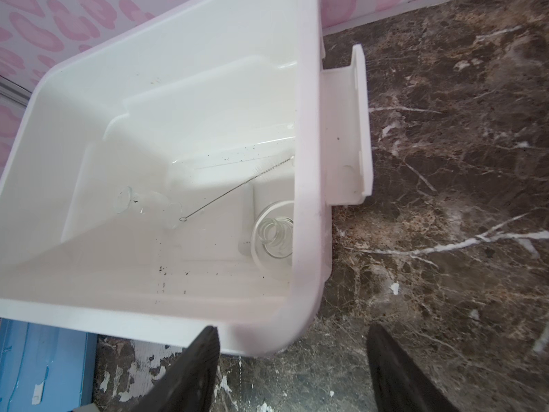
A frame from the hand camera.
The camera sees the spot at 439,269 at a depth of 22cm.
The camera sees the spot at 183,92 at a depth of 27cm.
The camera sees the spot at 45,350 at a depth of 42cm.
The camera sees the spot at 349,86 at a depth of 15cm.
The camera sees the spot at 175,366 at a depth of 7cm.
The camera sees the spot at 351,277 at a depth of 25cm.
